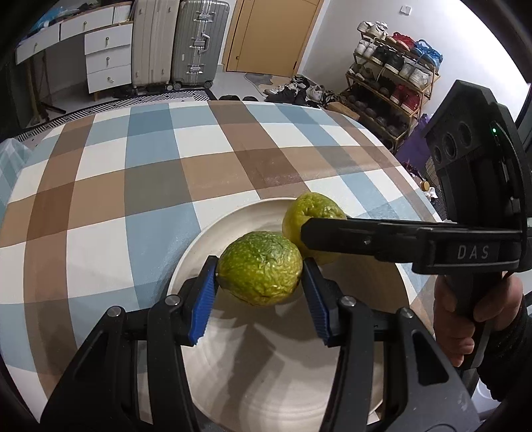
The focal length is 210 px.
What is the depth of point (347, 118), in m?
0.436
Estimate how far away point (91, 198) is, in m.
0.153
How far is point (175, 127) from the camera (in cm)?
24.8
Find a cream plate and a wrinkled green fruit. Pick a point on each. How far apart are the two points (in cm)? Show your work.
Cream plate: at (261, 369), depth ≈ 10.9 cm
Wrinkled green fruit: at (261, 266), depth ≈ 9.9 cm
Gap in the image plane ≈ 8.3 cm
Depth gap = 10.9 - 9.9 = 1.0 cm
Total distance = sqrt(gap in the image plane^2 + depth gap^2) = sqrt(8.3^2 + 1.0^2) = 8.4 cm
